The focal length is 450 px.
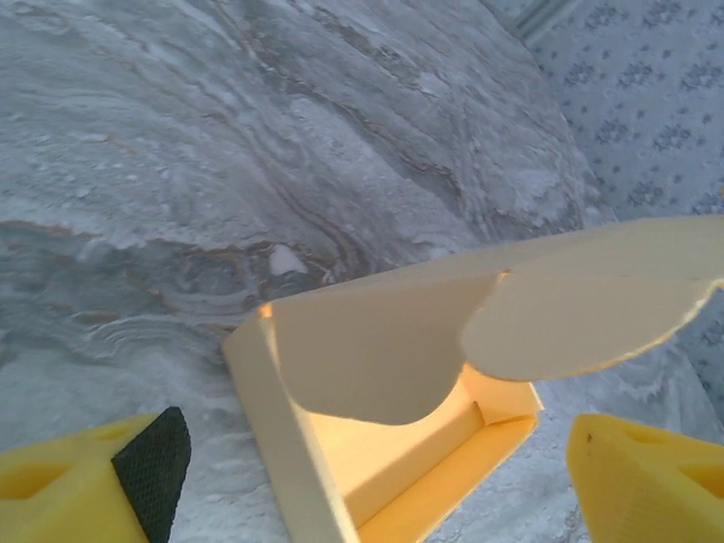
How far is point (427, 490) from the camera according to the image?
0.217m

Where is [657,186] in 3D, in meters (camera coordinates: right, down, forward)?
(0.432, -0.128, 0.653)

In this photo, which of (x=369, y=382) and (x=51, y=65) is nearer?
(x=369, y=382)

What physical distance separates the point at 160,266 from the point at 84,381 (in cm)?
5.6

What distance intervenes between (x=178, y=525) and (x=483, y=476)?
0.138 meters

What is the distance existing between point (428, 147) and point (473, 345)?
0.307m

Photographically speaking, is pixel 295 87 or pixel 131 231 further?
pixel 295 87

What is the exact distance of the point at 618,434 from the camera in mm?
78

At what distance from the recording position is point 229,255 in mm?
217

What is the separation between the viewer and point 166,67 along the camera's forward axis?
24.0cm

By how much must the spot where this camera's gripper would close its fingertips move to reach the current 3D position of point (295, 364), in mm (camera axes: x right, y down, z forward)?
(-26, -3, 61)

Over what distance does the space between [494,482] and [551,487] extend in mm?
61

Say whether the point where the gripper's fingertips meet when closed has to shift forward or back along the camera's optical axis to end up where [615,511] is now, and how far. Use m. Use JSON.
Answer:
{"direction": "back", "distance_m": 0.017}

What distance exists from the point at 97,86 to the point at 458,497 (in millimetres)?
257

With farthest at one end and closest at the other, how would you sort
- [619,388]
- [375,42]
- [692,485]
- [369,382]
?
[619,388]
[375,42]
[369,382]
[692,485]

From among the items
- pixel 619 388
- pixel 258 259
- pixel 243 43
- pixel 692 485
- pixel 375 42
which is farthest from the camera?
pixel 619 388

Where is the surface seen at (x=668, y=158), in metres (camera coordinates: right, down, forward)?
(0.439, -0.166, 0.642)

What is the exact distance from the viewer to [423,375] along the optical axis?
115 millimetres

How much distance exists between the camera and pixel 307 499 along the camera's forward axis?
0.165m

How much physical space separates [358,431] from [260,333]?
0.271ft

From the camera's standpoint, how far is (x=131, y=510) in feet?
0.245

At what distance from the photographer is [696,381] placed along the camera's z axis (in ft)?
1.888

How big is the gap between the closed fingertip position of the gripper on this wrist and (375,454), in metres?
0.138

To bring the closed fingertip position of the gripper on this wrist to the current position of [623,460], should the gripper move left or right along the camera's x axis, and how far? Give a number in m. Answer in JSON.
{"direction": "right", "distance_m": 0.041}

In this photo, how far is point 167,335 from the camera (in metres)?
0.184

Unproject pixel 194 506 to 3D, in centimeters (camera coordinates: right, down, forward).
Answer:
(-6.5, 8.7, 16.4)

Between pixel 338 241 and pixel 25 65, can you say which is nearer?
pixel 25 65
